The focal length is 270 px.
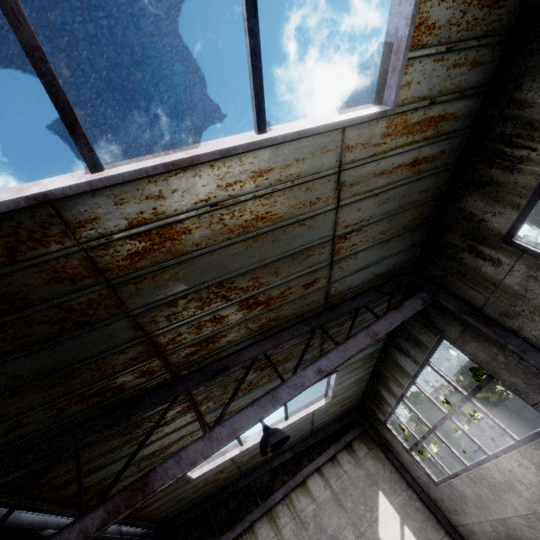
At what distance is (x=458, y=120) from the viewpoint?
11.4 ft

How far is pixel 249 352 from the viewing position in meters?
4.41

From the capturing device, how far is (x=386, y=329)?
4500 mm

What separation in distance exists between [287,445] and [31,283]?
9.85m

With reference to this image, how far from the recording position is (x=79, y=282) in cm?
254

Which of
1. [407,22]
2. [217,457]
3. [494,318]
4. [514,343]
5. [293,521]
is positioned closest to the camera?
[407,22]

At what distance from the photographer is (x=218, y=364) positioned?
430 cm

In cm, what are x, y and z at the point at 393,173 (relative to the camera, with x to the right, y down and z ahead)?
(161, -126, 353)

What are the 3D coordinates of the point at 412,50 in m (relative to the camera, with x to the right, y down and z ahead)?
(1.37, -2.12, 2.60)

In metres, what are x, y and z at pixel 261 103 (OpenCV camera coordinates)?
(-0.07, -1.45, 2.36)

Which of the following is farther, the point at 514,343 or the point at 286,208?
the point at 514,343

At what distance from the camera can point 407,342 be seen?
6570 mm

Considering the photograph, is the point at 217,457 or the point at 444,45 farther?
the point at 217,457

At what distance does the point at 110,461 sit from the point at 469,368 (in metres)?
38.7

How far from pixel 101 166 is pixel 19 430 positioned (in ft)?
11.7

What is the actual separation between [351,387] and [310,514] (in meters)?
4.36

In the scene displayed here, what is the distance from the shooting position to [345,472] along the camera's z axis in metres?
9.52

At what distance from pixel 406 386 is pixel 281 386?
5239 mm

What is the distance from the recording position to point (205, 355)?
4129 mm

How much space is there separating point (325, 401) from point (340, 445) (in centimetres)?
304

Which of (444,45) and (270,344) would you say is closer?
(444,45)

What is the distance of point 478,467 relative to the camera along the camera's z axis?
6328 millimetres

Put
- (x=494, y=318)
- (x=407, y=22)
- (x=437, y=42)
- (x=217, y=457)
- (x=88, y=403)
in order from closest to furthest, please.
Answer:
1. (x=407, y=22)
2. (x=437, y=42)
3. (x=88, y=403)
4. (x=494, y=318)
5. (x=217, y=457)
